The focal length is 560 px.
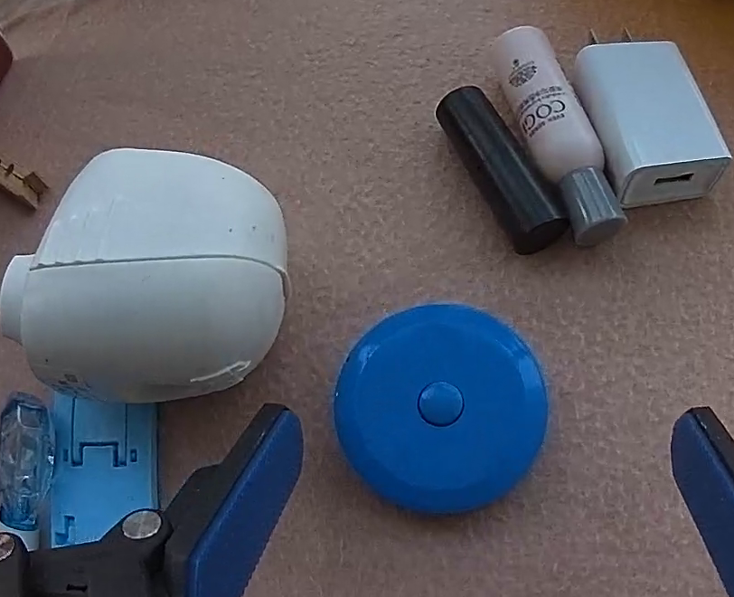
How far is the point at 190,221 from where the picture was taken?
0.11m

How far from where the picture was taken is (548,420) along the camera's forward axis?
0.397 ft

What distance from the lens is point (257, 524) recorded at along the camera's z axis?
0.09 metres

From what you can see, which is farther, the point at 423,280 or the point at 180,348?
the point at 423,280

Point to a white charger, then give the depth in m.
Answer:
(654, 123), 0.131 m

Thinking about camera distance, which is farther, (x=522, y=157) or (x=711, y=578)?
(x=522, y=157)

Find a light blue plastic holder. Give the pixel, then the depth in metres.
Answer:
[108, 467], 0.140 metres

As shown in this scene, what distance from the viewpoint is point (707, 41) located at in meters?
0.17

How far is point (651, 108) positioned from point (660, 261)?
0.143ft

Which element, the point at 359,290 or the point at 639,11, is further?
the point at 639,11

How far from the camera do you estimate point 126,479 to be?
0.452ft

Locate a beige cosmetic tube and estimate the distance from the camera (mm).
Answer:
(546, 123), 141 mm

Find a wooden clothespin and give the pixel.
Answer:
(5, 177)

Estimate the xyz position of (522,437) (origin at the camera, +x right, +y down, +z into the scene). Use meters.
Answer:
(0.034, 0.031, 0.118)

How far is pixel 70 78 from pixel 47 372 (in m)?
0.16

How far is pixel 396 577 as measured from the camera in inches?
4.85

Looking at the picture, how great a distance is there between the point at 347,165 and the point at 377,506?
9.8 centimetres

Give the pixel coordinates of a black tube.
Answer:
(501, 168)

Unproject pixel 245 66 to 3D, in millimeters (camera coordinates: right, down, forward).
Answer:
(-48, -84, 192)

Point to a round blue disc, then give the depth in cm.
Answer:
(442, 408), 12.2 cm

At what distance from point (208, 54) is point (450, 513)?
0.18 meters

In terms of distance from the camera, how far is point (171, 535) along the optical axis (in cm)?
7.5

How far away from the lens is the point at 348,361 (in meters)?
0.13
